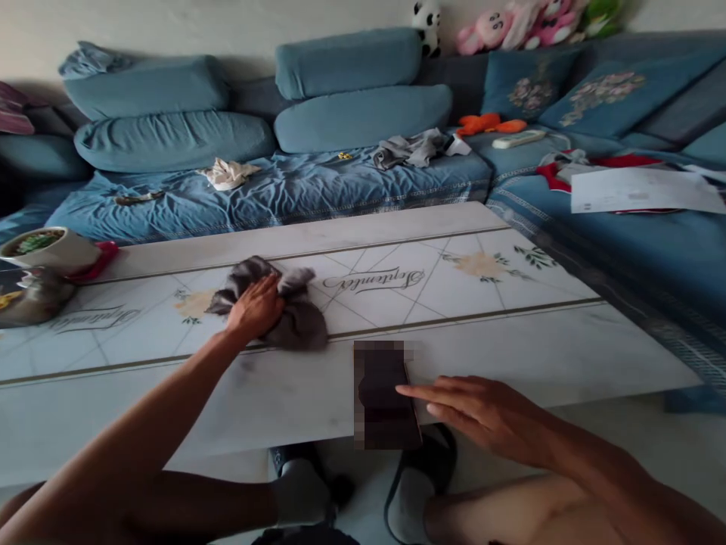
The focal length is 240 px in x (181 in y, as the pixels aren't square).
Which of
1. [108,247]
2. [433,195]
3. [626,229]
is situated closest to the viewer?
[108,247]

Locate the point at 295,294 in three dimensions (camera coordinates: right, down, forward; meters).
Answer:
(-0.137, 0.057, 0.451)

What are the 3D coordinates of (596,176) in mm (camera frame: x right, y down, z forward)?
(697, -385, 796)

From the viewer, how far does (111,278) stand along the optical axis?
0.532 metres

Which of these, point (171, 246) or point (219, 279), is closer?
point (219, 279)

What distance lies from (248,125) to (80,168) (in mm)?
903

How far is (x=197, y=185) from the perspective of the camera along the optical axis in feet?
3.231

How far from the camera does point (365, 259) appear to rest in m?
0.544

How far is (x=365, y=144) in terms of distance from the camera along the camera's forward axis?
3.926 ft

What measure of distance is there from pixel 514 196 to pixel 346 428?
1105 millimetres

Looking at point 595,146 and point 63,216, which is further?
point 595,146

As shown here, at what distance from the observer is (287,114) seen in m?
1.082

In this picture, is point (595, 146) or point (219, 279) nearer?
point (219, 279)

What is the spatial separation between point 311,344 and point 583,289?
0.531 metres

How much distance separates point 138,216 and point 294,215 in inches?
24.05

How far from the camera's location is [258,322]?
0.386m

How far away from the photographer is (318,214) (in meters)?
0.947

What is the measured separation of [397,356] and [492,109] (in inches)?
64.48

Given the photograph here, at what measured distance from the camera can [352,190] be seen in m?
0.913

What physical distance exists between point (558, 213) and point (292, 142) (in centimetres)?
121.2

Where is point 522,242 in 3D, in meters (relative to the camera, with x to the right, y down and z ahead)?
(0.364, -0.093, 0.594)

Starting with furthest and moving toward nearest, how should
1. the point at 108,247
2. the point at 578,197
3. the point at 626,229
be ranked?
the point at 578,197, the point at 626,229, the point at 108,247

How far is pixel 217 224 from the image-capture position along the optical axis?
0.887 m
